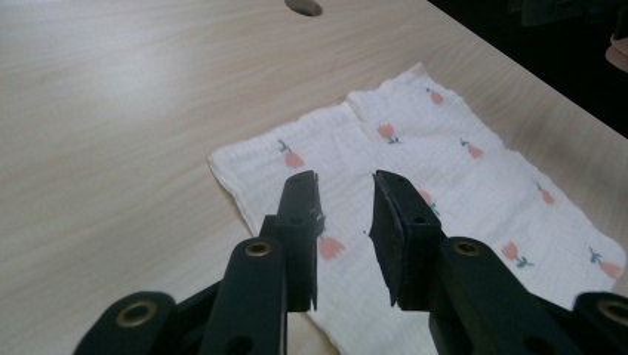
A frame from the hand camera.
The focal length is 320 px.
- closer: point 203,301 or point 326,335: Point 203,301.
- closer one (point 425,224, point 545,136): Point 425,224.
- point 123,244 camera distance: 18cm.
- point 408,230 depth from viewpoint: 7cm.
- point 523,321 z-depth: 5cm.
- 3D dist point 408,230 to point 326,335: 13cm.
